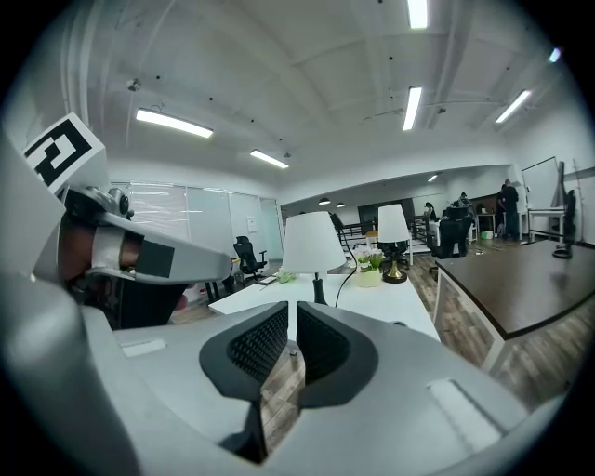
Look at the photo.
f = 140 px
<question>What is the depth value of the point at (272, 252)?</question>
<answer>It's roughly 14.7ft from the lens.</answer>
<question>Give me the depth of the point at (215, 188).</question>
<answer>10.1ft, roughly.</answer>
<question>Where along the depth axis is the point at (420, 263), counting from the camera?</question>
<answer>7.9ft from the camera.</answer>
